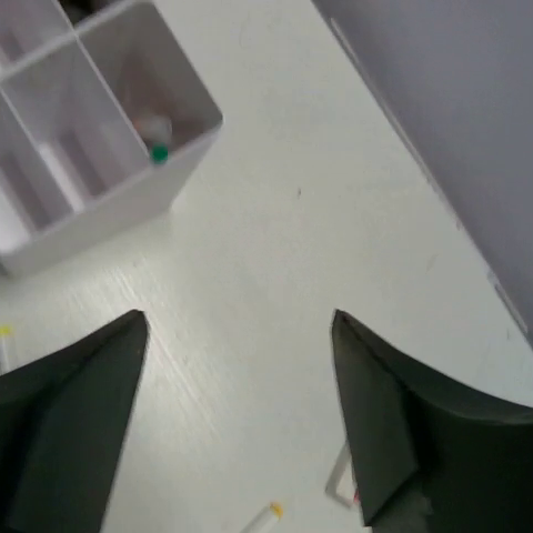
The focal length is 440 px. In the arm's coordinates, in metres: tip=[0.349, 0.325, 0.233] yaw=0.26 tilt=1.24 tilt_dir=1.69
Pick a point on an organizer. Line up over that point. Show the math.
Organizer: at (68, 132)
Where the gripper would land: (139, 373)
Error right in the image ≈ -0.077 m
Error up in the image ≈ 0.185 m
Image right, in the arm's axes = (cos(yaw), sin(yaw)) = (cos(0.26), sin(0.26)) = (0.966, 0.257)
Image up, in the arm's axes = (-sin(yaw), cos(yaw)) = (-0.257, 0.966)
Move = error right · image right + error up · image up = -0.077 · (0.966, 0.257) + 0.185 · (-0.257, 0.966) = (-0.122, 0.159) m
Target = tip + move = (0.349, 0.325) + (-0.122, 0.159) = (0.227, 0.484) m
Length of the move = √((-0.122)² + 0.159²) = 0.200 m
Lined up already (within 0.02 m)? 0.200 ≥ 0.02, so no
